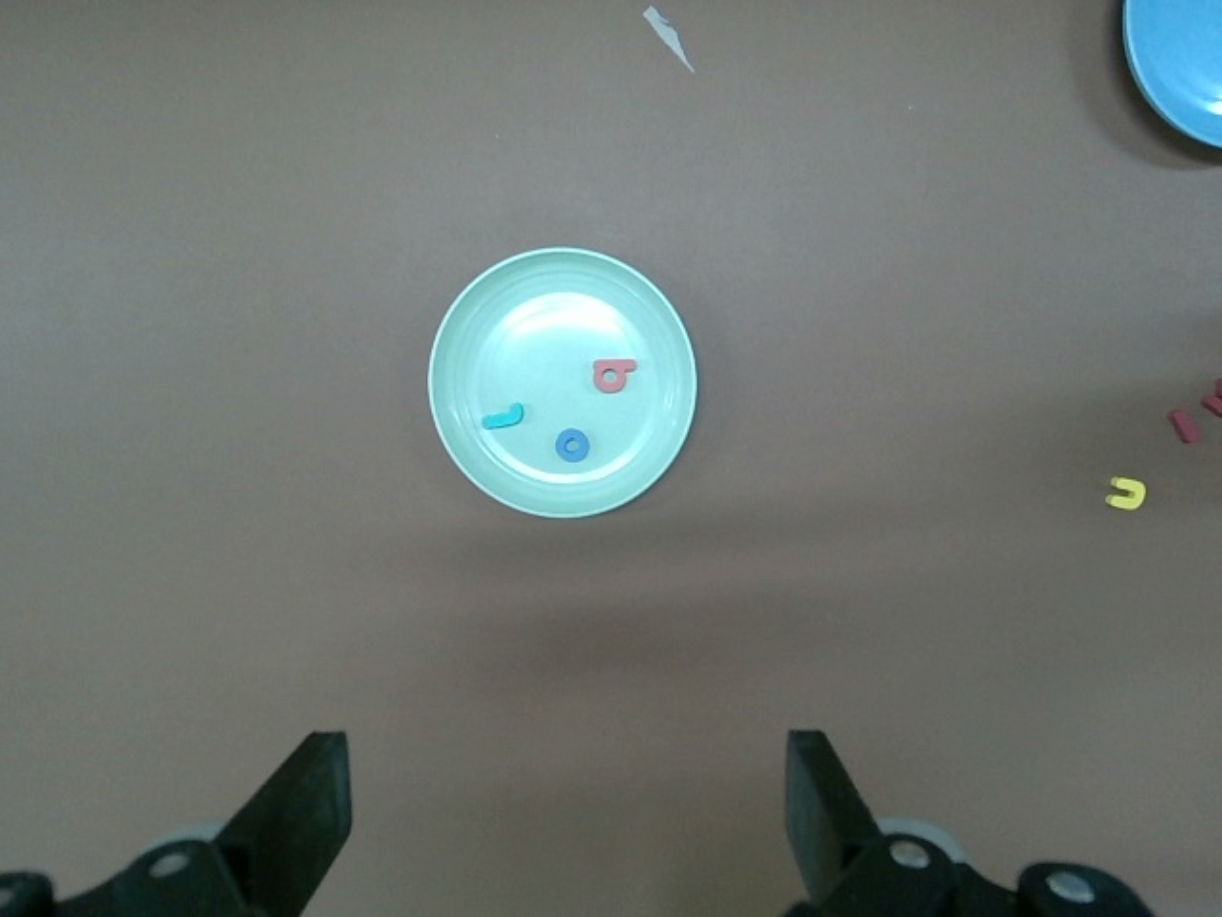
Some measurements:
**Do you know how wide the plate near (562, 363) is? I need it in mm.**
197

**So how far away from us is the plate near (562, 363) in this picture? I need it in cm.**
56

